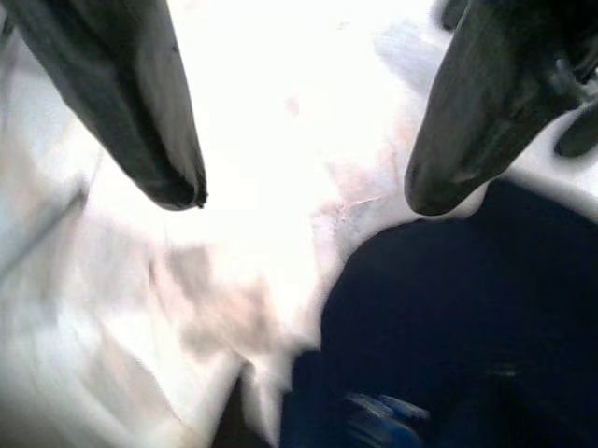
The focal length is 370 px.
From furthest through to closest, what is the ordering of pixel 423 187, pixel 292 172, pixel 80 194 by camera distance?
pixel 80 194
pixel 292 172
pixel 423 187

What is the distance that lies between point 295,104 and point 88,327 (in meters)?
0.848

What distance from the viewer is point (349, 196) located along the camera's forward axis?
736 millimetres

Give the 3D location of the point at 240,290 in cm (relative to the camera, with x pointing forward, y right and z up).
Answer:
(86.9, -13.3, -13.8)

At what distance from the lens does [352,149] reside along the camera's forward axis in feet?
2.327

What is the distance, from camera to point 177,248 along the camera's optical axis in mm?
873

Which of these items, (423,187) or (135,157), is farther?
(423,187)

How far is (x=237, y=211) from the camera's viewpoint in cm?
80.5

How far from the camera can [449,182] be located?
0.083 metres

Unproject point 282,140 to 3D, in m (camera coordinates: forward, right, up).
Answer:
(0.732, -0.030, 0.179)

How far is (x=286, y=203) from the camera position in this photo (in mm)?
771

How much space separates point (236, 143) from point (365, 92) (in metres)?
0.271

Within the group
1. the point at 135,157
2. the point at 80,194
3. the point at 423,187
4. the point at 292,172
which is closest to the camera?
the point at 135,157

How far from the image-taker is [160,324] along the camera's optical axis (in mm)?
966

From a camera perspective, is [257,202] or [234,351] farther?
[234,351]

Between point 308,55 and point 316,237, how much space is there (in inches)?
13.75

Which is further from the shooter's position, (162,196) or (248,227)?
(248,227)

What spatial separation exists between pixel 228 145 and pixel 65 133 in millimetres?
392

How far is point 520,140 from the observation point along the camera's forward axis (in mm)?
66

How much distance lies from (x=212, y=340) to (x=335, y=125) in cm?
60.4

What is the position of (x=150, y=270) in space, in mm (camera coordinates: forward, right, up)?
(912, -360, -95)

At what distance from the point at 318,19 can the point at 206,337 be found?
753 millimetres

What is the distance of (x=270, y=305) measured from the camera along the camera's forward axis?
0.863 metres
